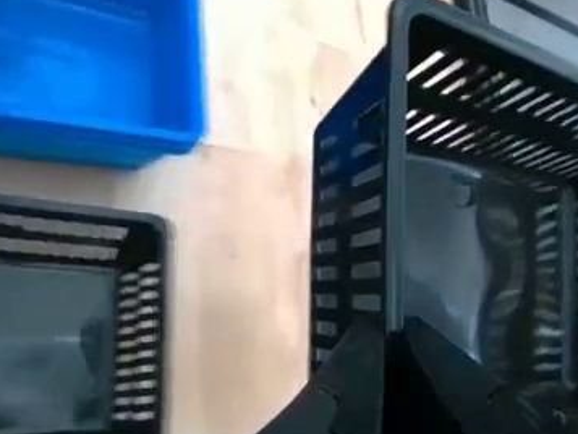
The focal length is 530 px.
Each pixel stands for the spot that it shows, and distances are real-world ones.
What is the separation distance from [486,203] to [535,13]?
2208 millimetres

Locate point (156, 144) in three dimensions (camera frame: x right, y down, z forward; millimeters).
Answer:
(-59, -32, 242)

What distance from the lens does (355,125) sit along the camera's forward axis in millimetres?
121

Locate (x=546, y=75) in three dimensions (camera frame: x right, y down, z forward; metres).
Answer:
(0.068, -0.037, 0.135)

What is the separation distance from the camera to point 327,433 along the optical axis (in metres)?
0.06

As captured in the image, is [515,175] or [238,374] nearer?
[515,175]

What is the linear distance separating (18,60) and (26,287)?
0.387ft

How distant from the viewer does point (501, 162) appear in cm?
18.1

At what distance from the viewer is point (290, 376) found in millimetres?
304

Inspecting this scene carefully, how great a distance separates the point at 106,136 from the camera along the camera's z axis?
0.23 meters

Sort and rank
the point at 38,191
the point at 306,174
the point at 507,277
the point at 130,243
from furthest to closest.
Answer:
the point at 306,174 → the point at 38,191 → the point at 130,243 → the point at 507,277

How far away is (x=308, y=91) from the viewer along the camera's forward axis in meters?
0.37

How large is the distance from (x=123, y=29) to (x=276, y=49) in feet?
0.34

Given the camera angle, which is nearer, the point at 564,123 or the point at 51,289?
the point at 564,123

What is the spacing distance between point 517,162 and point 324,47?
0.795ft

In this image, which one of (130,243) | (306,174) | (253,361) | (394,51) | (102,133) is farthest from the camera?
(306,174)

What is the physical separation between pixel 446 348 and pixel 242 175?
0.26 meters

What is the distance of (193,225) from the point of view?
30.5cm

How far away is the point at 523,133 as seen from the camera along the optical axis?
0.535 ft

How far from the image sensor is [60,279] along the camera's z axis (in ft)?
0.86

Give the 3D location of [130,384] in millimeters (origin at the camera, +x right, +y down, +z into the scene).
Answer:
(-76, 81, 254)

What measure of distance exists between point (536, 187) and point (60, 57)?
0.25m

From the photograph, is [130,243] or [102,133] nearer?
[102,133]
